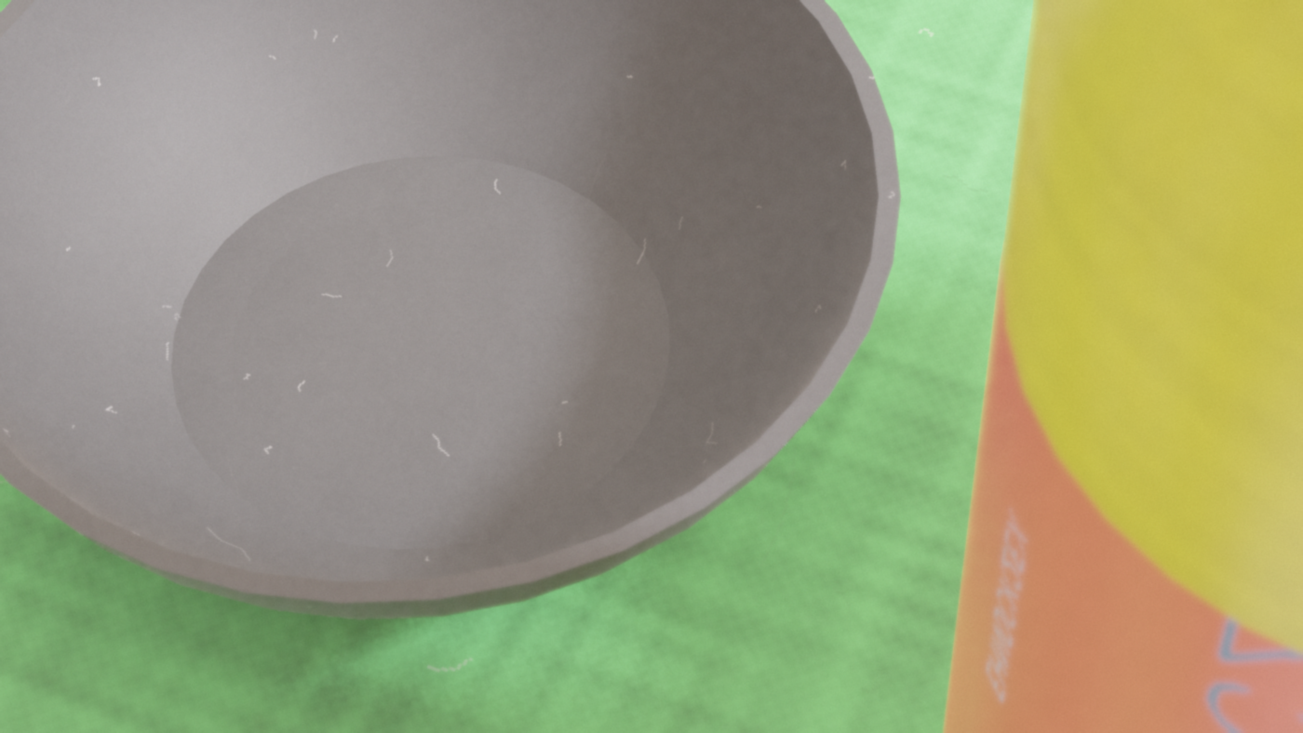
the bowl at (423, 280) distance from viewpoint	422 mm.
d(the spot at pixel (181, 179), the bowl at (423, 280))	39 mm.
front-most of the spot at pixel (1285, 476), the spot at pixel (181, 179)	The spot at pixel (1285, 476).
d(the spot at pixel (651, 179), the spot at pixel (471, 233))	28 mm.
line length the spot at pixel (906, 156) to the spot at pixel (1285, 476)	247 mm.
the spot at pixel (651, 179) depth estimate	427 mm.
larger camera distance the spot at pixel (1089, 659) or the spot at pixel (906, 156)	The spot at pixel (906, 156).
